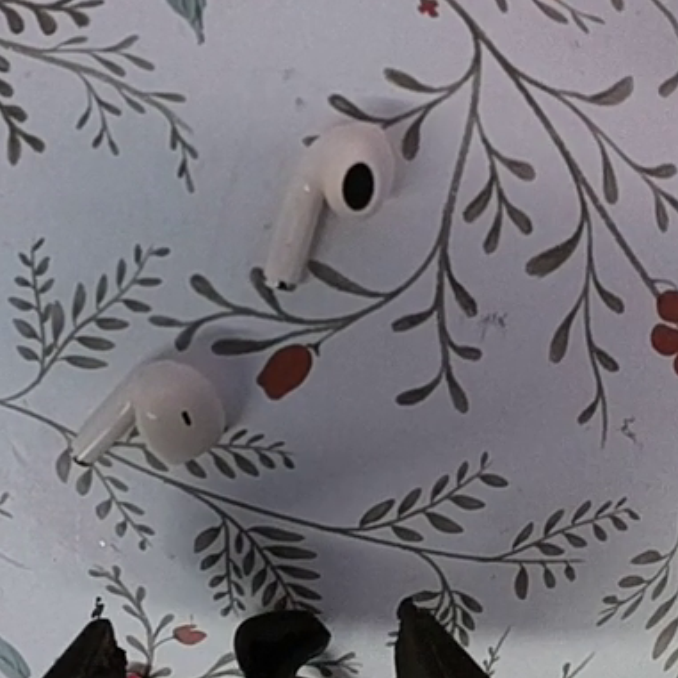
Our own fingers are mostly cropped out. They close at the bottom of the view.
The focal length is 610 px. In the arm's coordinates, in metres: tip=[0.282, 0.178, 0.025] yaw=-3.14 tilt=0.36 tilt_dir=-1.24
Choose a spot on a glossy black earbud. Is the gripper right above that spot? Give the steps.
Glossy black earbud: pixel (278, 641)
Spot straight below the gripper: (271, 589)
Offset right in the picture ≈ 0.002 m
Offset up in the picture ≈ -0.008 m
Picture right, in the arm's axes = (cos(yaw), sin(yaw)) = (cos(-3.14), sin(-3.14)) = (-1.000, -0.002)
Picture up, in the arm's axes = (-sin(yaw), cos(yaw)) = (0.002, -1.000)
Move = offset right × picture right + offset up × picture up = 0.002 × (-1.000, -0.002) + (-0.008) × (0.002, -1.000) = (-0.002, 0.008) m
Goal = tip + move = (0.282, 0.178) + (-0.002, 0.008) = (0.280, 0.186) m
Distance to move = √((-0.002)² + 0.008²) = 0.008 m
Lined up (within 0.02 m)? 0.008 < 0.02, so yes
